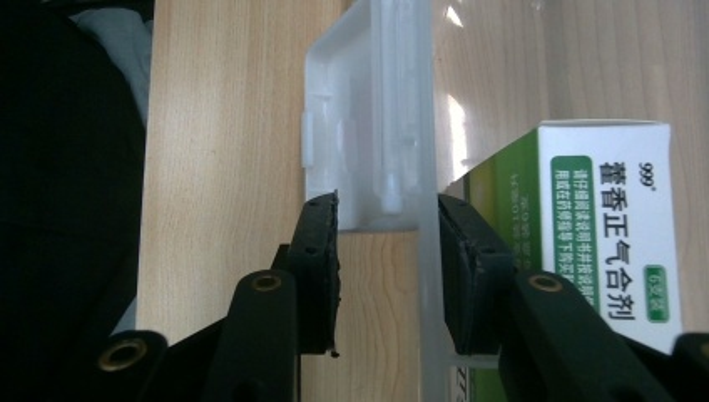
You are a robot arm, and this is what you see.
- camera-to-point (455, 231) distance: 8.2 centimeters
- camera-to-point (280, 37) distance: 18.7 centimeters
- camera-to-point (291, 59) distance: 18.5 centimeters
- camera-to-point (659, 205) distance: 7.6 centimeters
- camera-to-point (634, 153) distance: 7.8 centimeters
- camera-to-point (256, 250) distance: 17.6 centimeters
